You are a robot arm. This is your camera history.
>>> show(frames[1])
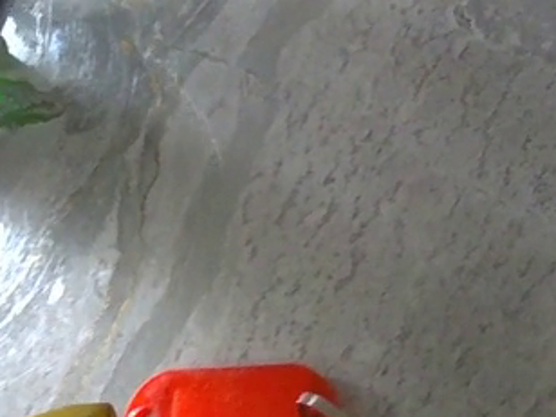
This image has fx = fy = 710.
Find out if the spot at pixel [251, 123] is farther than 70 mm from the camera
Yes.

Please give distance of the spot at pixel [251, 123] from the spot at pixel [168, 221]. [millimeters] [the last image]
30 mm.

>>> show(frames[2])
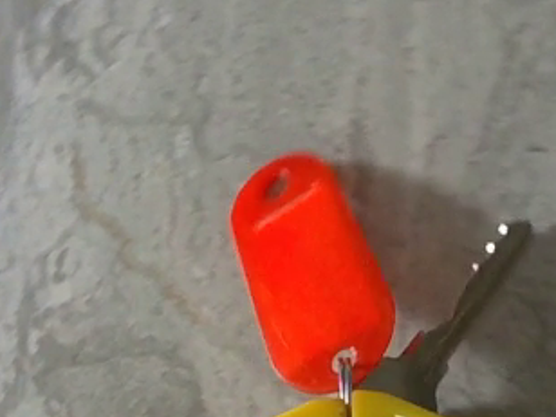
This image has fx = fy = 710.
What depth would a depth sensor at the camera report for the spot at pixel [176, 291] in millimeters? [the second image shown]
140 mm.

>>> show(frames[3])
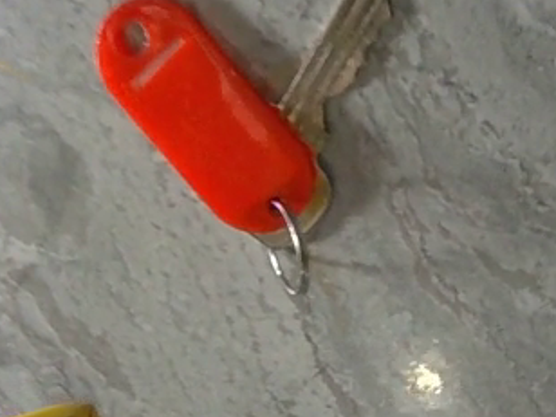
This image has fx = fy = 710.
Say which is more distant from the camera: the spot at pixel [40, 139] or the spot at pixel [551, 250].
The spot at pixel [40, 139].

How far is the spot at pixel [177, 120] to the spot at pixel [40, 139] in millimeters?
34 mm.

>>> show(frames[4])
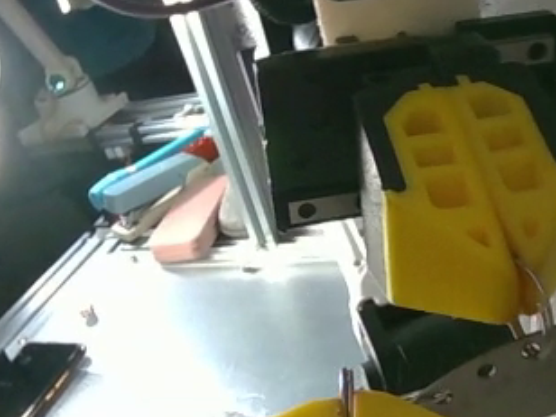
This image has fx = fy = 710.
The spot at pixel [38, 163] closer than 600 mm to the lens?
No.

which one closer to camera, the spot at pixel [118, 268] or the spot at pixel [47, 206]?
The spot at pixel [118, 268].

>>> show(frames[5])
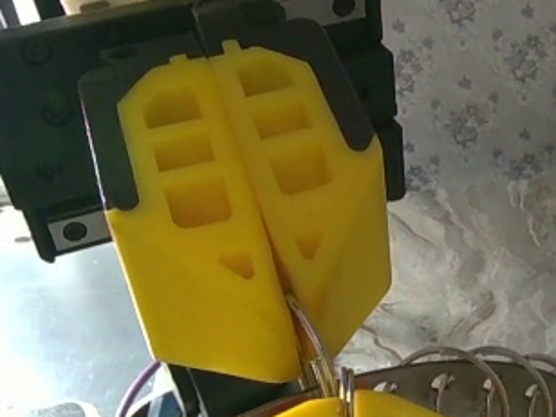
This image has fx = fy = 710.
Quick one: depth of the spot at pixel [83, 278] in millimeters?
640 mm.

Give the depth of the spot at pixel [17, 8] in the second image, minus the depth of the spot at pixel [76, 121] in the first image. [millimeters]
-35 mm.

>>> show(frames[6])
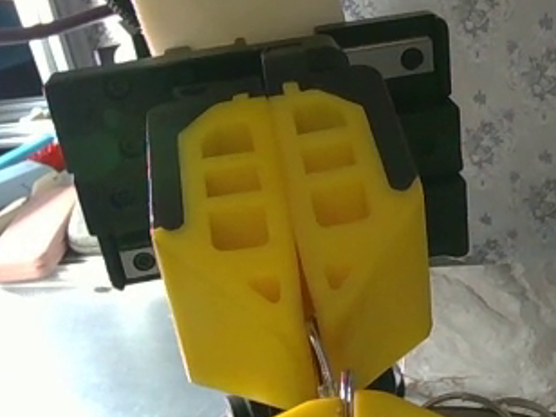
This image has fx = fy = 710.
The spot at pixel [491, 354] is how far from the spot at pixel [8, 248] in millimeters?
507 mm.

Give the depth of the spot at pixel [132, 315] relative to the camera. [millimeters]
678 mm.

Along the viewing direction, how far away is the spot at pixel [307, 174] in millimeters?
135 mm.

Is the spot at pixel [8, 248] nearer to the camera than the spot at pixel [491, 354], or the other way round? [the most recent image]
The spot at pixel [491, 354].

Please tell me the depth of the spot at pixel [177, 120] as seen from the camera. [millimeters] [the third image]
126 mm.

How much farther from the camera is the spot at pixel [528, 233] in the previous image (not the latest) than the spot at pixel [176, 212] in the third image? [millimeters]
443 mm.

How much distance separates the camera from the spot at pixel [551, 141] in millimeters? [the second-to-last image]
682 mm.

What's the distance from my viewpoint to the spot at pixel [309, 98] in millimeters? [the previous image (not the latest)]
136 mm.

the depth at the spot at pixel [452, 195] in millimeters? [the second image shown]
126 mm.

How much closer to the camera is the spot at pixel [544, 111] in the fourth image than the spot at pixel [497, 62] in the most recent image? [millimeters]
424 mm.

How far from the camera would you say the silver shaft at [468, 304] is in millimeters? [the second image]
123 mm.

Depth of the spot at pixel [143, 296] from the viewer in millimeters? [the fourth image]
789 mm.

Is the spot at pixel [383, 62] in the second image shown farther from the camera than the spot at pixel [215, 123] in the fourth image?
No.

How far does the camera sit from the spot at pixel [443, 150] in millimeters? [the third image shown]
118 mm.

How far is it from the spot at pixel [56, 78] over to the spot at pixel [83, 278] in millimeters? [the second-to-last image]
502 mm.

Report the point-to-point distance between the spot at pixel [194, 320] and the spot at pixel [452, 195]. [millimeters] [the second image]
54 mm.

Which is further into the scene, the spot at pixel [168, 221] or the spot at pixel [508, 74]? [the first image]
The spot at pixel [168, 221].

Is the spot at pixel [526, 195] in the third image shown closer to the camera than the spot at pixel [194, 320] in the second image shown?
Yes.

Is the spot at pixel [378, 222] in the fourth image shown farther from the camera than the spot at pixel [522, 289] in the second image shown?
Yes.

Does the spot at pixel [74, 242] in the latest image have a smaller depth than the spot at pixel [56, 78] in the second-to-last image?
No.

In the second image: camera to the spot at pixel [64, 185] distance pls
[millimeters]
152 mm.

